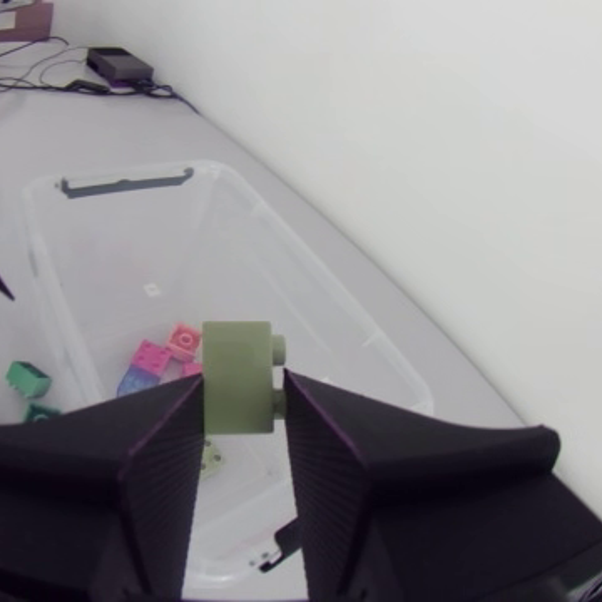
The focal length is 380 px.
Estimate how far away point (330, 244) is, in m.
0.630
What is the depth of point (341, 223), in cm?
67.1
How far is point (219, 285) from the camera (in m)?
0.362
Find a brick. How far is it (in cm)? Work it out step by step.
Pixel: (238, 377)
Edge pixels: (244, 321), (244, 433)
Size in the image = 433 − 321 = 112 px
Physical size ≈ 3.0 cm
Depth = focal length × physical size / size in the image = 380 × 3.0 / 112 = 10.2 cm
